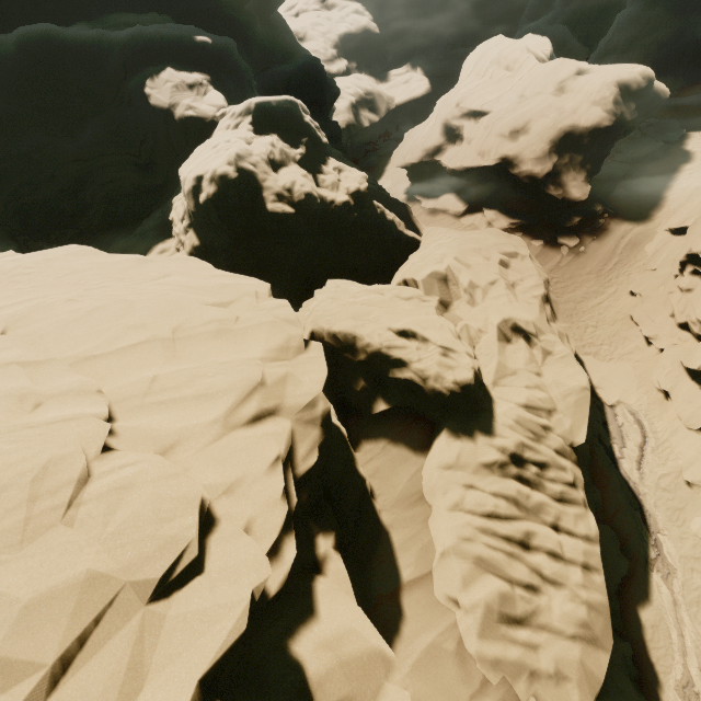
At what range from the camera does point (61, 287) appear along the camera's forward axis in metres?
9.26

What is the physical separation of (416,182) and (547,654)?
30000mm

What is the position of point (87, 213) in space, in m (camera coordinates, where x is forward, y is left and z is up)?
(18.30, 13.75, 7.18)

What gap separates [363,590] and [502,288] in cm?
1197

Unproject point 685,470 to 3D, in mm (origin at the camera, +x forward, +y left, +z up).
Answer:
(13000, -12411, -4448)

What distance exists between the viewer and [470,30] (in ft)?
131

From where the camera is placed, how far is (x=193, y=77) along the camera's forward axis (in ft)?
59.5

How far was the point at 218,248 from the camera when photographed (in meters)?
14.4

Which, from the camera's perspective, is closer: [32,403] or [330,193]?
[32,403]

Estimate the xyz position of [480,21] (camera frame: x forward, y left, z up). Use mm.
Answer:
(39594, -14662, 37181)

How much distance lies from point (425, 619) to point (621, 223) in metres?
24.8

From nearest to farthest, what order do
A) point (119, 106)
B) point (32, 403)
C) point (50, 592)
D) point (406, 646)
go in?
point (50, 592) < point (32, 403) < point (406, 646) < point (119, 106)

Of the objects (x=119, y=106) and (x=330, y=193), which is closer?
(x=330, y=193)

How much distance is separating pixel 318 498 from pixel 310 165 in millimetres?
14800

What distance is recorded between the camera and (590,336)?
58.6 ft

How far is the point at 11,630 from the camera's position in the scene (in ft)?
13.4

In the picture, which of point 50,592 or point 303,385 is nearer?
point 50,592

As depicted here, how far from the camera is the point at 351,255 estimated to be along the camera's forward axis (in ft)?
60.7

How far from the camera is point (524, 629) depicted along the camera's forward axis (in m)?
8.66

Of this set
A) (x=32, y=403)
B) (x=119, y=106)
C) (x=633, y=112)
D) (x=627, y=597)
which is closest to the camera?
(x=32, y=403)

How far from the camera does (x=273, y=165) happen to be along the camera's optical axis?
48.8 feet

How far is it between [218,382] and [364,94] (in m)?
43.3

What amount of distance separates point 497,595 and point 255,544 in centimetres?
671
